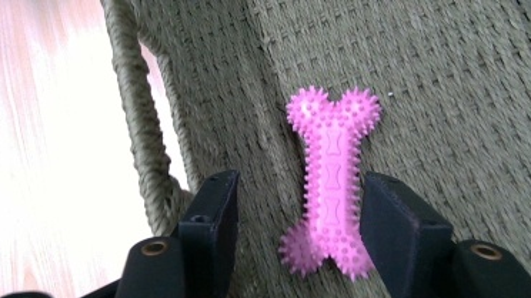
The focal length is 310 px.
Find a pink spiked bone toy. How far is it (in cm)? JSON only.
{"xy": [331, 124], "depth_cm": 18.9}
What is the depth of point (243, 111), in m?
0.23
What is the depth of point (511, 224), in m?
0.19
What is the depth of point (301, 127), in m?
0.20
